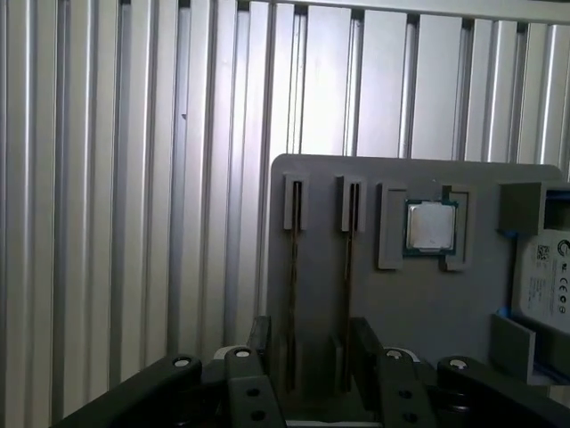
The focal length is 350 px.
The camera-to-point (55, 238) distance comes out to twenty-four centimetres.
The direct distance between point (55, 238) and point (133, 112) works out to ten centimetres.
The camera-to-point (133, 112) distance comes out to twenty-four centimetres.
